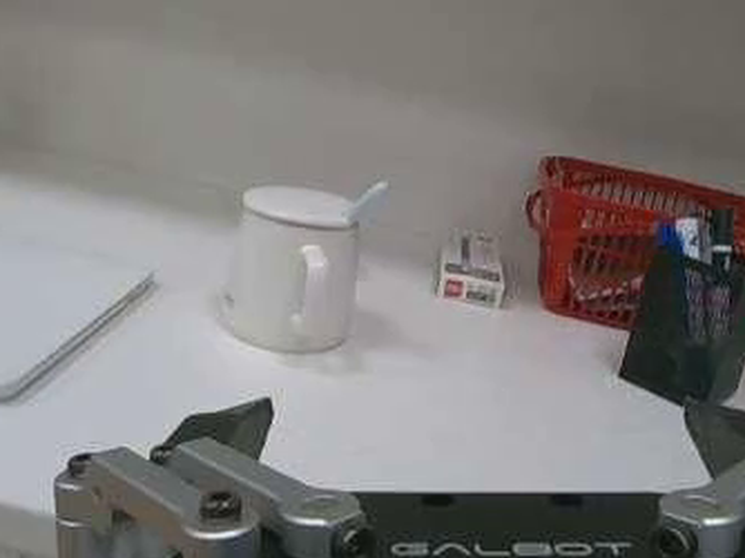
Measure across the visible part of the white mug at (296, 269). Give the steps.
Actual size ≈ 11.0 cm
Endpoints: (279, 351), (313, 191)
Size in pixels = sqrt((313 - 279)^2 + (351 - 191)^2) = 164 px
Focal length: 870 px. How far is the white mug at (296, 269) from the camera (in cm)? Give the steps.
Depth = focal length * actual size / size in pixels = 870 * 11.0 / 164 = 58.4 cm
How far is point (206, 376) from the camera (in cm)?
52.6
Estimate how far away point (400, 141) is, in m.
0.891
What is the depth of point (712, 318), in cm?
60.4
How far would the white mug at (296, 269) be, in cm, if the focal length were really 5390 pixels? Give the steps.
Depth = focal length * actual size / size in pixels = 5390 * 11.0 / 164 = 361.5 cm
